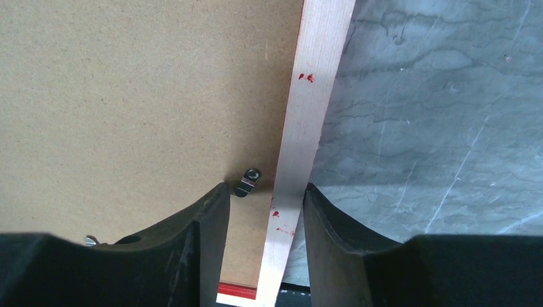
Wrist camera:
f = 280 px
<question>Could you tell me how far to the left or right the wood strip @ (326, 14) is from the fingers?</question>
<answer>2.4 centimeters to the right.</answer>
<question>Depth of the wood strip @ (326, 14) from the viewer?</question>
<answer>Approx. 9.8 centimeters.</answer>
